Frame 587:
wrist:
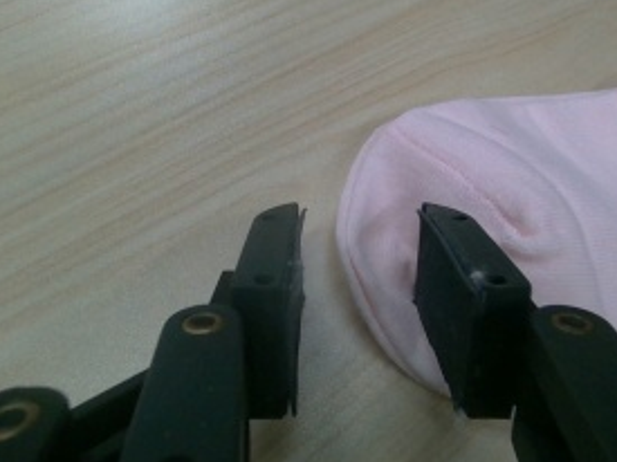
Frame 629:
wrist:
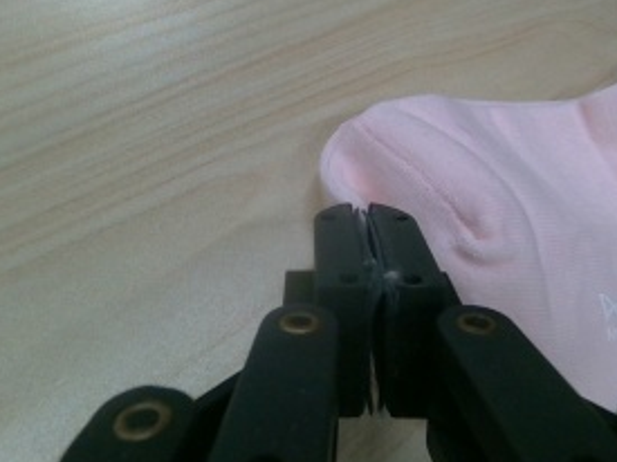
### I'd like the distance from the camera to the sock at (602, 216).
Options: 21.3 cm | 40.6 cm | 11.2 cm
11.2 cm

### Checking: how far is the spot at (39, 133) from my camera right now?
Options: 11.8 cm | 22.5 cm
11.8 cm

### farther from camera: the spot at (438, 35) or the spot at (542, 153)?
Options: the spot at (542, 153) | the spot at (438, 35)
the spot at (438, 35)

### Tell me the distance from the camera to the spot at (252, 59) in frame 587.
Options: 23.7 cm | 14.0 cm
14.0 cm

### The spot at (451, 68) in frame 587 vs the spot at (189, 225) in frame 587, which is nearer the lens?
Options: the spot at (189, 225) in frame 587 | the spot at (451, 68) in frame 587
the spot at (189, 225) in frame 587

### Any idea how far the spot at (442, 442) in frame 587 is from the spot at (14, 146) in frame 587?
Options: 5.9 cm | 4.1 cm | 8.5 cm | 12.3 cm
12.3 cm

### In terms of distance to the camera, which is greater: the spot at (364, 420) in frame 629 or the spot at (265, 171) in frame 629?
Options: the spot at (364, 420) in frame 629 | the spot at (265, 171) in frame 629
the spot at (265, 171) in frame 629

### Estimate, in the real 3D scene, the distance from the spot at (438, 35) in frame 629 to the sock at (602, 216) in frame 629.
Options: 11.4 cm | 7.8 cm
7.8 cm

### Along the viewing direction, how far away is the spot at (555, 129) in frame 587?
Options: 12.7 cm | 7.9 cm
12.7 cm

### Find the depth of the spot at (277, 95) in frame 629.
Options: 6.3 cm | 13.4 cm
13.4 cm

